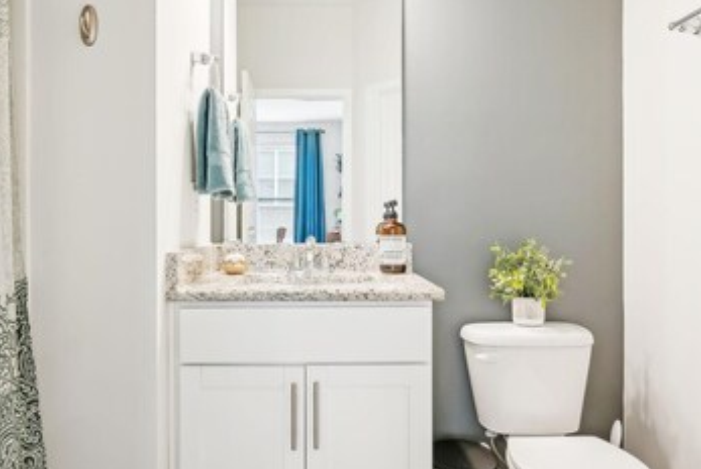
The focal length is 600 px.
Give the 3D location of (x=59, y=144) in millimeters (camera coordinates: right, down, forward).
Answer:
(-705, -218, 1432)

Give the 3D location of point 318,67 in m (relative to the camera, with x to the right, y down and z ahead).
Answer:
(-0.12, -0.61, 2.18)

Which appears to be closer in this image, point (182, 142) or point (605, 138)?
point (182, 142)

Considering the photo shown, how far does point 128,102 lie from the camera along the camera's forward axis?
4.74 ft

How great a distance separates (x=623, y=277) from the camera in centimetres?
225

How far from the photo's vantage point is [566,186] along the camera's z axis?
7.34 ft

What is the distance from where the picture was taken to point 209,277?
1.96 metres

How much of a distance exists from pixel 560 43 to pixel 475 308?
1.02 metres

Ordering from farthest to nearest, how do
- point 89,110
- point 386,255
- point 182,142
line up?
point 386,255
point 182,142
point 89,110

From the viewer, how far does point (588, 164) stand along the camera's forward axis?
7.35 ft

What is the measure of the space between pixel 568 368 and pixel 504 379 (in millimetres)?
213

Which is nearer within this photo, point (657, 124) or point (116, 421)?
point (116, 421)

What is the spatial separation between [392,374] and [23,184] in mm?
1055

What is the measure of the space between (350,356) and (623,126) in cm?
138

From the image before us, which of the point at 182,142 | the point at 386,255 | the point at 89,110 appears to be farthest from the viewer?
the point at 386,255

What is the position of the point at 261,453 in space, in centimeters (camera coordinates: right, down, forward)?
(-24, 59, 162)

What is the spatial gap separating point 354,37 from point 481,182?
2.33 feet

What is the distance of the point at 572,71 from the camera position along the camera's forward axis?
2230 mm

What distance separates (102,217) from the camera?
1.45 m

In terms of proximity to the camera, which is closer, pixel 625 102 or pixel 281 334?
pixel 281 334

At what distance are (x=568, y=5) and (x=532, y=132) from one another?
49 centimetres

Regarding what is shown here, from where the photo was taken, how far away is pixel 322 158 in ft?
7.18

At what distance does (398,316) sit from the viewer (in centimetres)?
166
